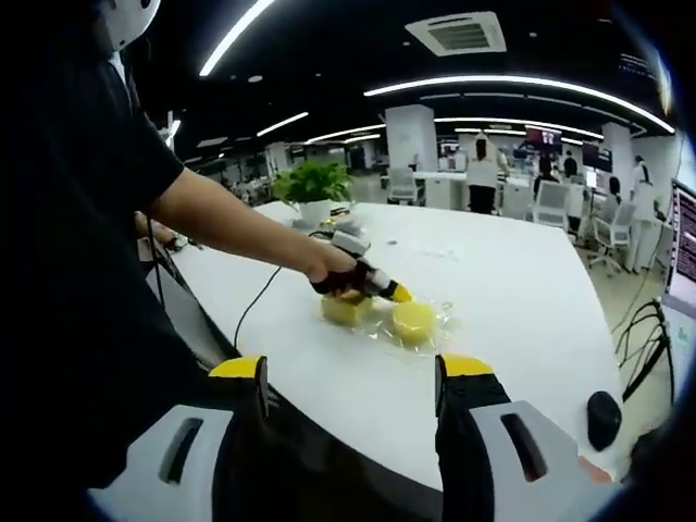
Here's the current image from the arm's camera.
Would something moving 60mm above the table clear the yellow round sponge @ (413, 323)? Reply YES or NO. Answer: YES
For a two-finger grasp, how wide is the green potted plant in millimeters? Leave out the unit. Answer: 290
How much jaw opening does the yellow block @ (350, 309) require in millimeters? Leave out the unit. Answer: 62
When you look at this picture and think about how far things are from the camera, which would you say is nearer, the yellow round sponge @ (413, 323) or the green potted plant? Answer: yellow round sponge
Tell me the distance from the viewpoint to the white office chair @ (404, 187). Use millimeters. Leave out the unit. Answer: 3419
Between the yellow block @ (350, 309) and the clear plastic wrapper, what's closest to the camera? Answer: clear plastic wrapper
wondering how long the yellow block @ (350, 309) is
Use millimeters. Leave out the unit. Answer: 96
